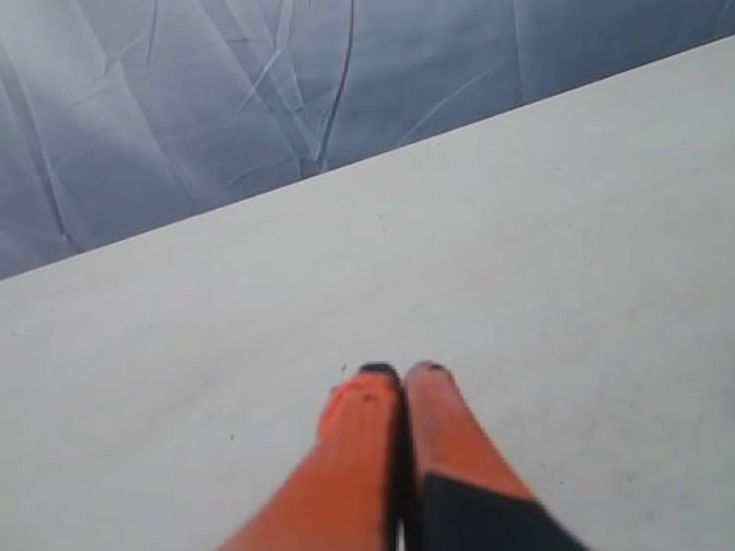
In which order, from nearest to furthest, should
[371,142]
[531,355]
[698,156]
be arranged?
[531,355]
[698,156]
[371,142]

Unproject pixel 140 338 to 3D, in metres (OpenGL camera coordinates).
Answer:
(-0.172, -0.047, -0.603)

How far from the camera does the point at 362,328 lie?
1.851 ft

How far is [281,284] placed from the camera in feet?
2.019

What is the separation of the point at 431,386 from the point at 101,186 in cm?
75.8

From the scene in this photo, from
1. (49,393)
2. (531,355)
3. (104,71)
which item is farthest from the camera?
(104,71)

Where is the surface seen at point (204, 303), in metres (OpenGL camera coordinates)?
(-0.127, -0.022, -0.618)

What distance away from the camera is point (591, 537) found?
42.4 centimetres

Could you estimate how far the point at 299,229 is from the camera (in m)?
0.662

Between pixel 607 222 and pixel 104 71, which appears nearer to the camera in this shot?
pixel 607 222

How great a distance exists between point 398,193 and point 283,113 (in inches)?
8.33

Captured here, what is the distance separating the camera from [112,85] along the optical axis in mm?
746

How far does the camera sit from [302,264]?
0.630m

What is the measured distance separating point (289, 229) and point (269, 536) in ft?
1.959

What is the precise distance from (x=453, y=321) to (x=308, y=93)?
14.29 inches

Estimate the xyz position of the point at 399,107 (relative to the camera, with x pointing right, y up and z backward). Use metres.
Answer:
(0.036, 0.187, -0.849)

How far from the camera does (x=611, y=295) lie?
54.1 cm

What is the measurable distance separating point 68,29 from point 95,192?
173 mm

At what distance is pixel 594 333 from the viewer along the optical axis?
521 mm

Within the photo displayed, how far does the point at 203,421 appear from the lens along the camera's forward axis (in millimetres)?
532

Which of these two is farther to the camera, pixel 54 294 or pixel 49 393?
pixel 54 294

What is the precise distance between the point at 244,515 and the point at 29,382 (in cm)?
22.0
